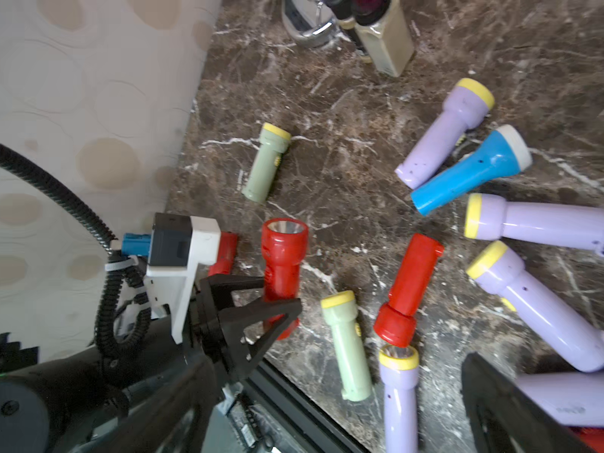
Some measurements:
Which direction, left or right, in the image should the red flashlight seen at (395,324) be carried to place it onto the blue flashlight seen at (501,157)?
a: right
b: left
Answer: a
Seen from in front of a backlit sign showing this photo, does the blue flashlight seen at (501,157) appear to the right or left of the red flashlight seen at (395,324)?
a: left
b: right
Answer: b
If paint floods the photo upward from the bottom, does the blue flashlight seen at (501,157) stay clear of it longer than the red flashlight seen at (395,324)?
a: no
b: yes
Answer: b
